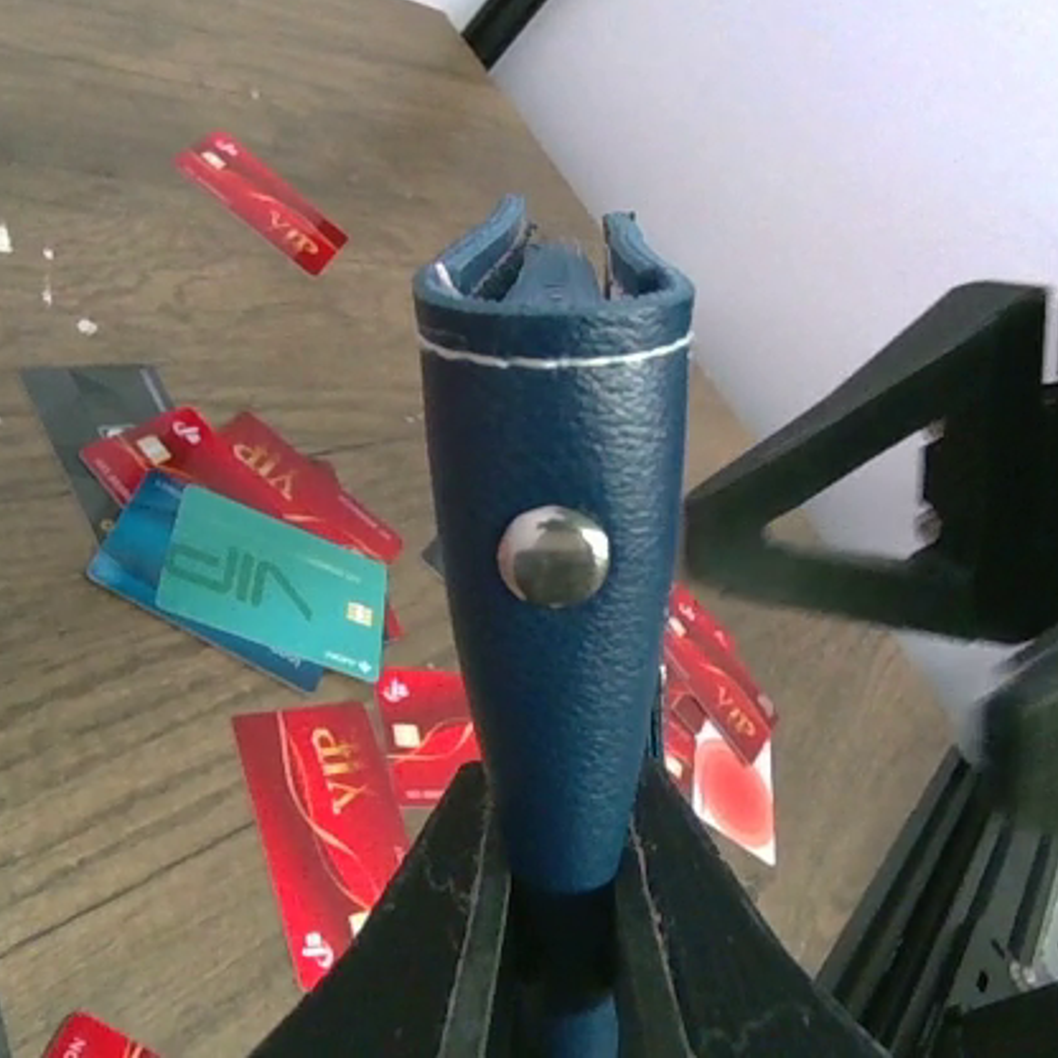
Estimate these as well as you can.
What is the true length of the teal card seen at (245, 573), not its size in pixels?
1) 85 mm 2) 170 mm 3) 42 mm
1
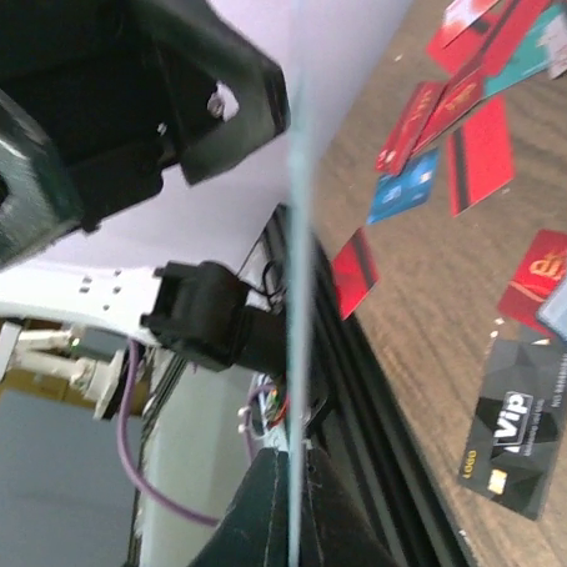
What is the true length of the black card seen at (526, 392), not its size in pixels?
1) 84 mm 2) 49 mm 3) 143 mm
1
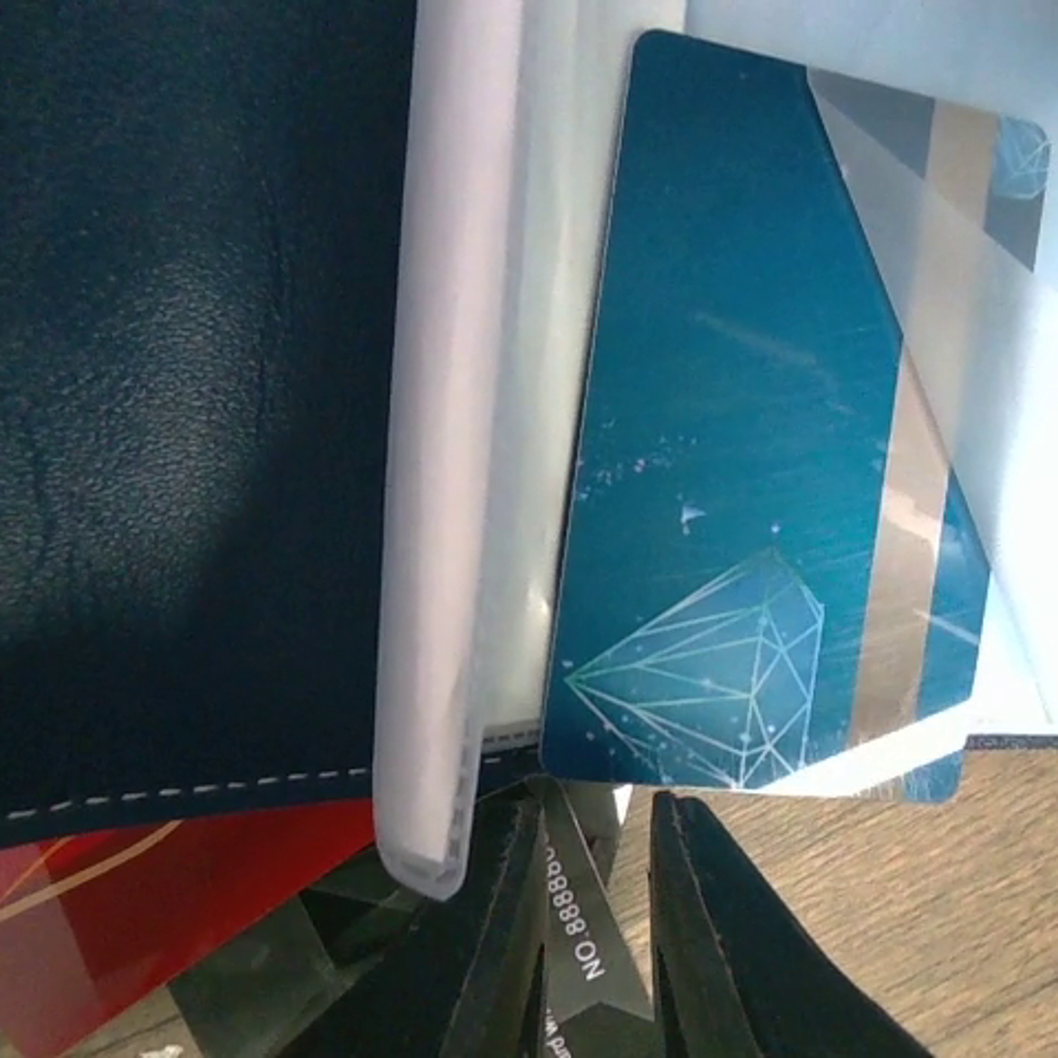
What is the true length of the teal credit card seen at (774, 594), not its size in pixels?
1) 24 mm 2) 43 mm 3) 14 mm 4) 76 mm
4
